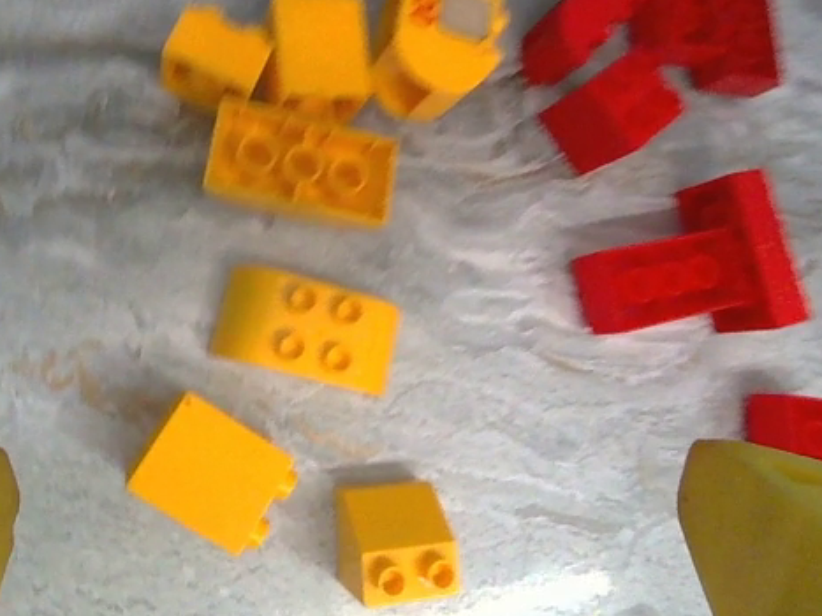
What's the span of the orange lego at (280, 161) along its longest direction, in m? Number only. 0.064
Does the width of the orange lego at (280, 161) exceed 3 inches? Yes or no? No.
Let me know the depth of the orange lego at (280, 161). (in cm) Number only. 24.0
